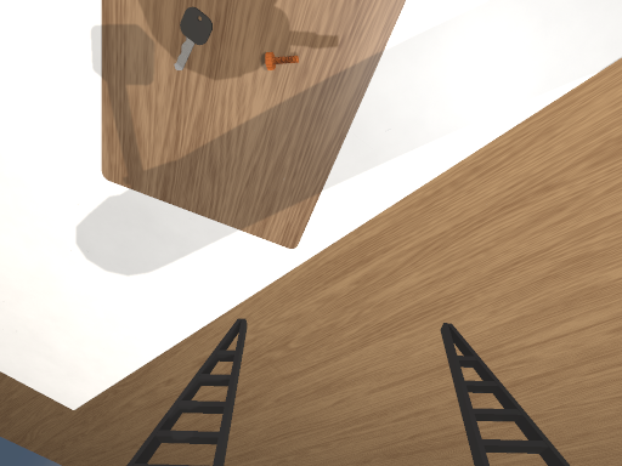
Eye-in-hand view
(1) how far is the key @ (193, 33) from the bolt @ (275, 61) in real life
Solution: Roughly 7.6 cm.
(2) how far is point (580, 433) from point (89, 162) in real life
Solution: Roughly 263.2 cm.
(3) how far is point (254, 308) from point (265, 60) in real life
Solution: Roughly 159.8 cm.
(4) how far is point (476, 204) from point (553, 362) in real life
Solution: Roughly 98.2 cm.
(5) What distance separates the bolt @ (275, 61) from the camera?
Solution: Roughly 31.6 cm.
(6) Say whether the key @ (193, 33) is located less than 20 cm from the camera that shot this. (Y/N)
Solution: N.
